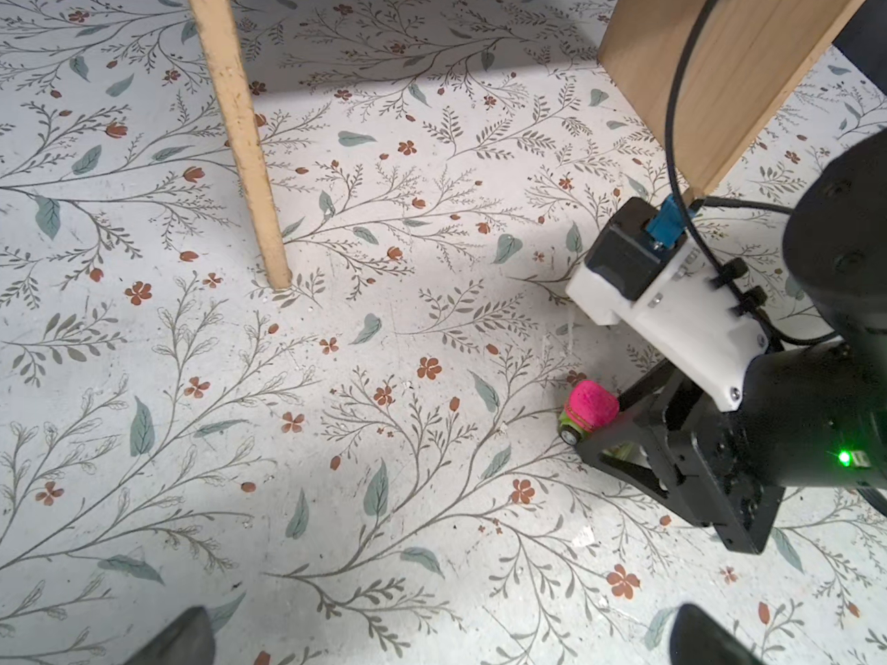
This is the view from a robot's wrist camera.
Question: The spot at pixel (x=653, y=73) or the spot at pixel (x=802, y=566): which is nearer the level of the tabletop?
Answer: The spot at pixel (x=802, y=566).

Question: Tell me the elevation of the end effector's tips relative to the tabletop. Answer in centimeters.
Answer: Approximately 17.0 centimetres.

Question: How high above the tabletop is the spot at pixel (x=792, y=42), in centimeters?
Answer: Approximately 12.1 centimetres.

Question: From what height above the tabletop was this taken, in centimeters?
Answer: Approximately 27.6 centimetres.

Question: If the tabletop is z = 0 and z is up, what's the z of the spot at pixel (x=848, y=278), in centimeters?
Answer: Approximately 18.7 centimetres.

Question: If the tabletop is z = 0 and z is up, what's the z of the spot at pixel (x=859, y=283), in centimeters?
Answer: Approximately 18.9 centimetres.

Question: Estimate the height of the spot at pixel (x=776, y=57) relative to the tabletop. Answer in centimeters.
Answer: Approximately 10.9 centimetres.

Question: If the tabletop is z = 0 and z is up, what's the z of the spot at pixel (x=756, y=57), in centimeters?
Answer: Approximately 10.0 centimetres.

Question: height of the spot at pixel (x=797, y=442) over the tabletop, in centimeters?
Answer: Approximately 11.4 centimetres.

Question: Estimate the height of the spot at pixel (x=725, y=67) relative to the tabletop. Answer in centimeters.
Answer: Approximately 8.2 centimetres.

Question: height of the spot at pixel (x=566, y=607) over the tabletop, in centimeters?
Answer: Approximately 0.0 centimetres.

